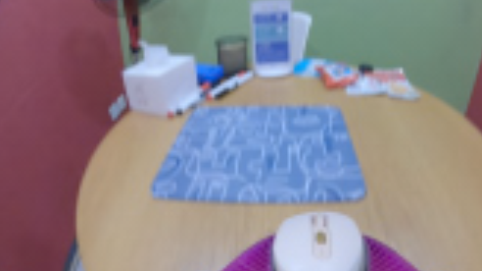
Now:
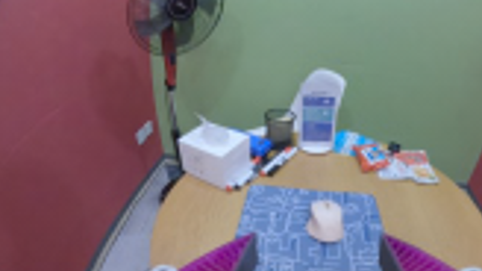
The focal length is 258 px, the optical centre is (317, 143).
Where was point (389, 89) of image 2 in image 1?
[364, 32]
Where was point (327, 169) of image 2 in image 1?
[285, 89]
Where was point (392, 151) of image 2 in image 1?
[363, 71]
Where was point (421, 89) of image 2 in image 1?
[398, 30]
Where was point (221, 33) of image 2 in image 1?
out of view
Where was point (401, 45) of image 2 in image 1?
out of view
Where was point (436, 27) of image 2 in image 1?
out of view
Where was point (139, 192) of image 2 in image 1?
hidden
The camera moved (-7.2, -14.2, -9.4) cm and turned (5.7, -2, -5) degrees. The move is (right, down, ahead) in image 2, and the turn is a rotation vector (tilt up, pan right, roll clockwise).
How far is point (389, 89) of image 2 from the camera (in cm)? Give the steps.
In image 1: (364, 32)
Lens distortion: too large to triangulate
Depth: about 148.9 cm
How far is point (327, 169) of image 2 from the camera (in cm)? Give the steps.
In image 1: (285, 89)
Lens distortion: small
Corrected for the turn = (285, 89) rotated by (-5.7, 2, 5) degrees = (298, 113)
Shift in y = 113 - 169 = -56 px
Pixels from centre = 113 - 143 = -30 px
Depth = (focal length * move down - pixels from centre * move ahead) / shift = (258 * (-14.2) - (-30) * (-9.4)) / (-56) = (-3663.6 - 282) / (-56) = -3945.6 / (-56) = 70.5 cm
